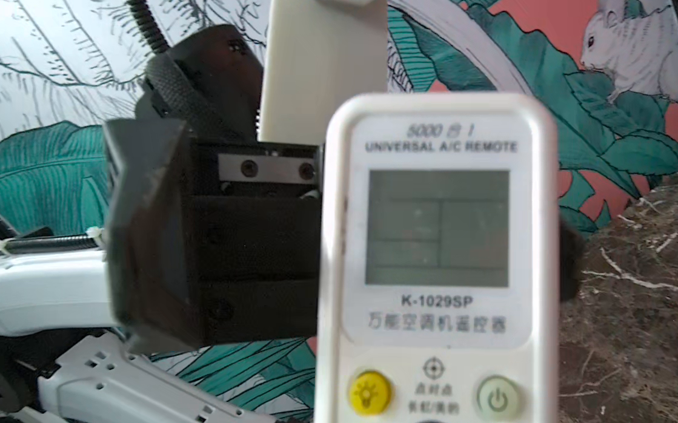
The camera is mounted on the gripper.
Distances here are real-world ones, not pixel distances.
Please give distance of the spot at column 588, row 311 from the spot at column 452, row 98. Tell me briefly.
Close to 48.6 centimeters.

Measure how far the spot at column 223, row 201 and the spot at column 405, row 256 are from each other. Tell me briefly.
My estimate is 9.0 centimeters.

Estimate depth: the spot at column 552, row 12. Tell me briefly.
Somewhere near 60.6 centimeters.

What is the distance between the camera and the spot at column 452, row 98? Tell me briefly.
Depth: 8.6 centimeters.

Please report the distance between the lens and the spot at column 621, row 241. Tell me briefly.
It's about 51.8 centimeters away.

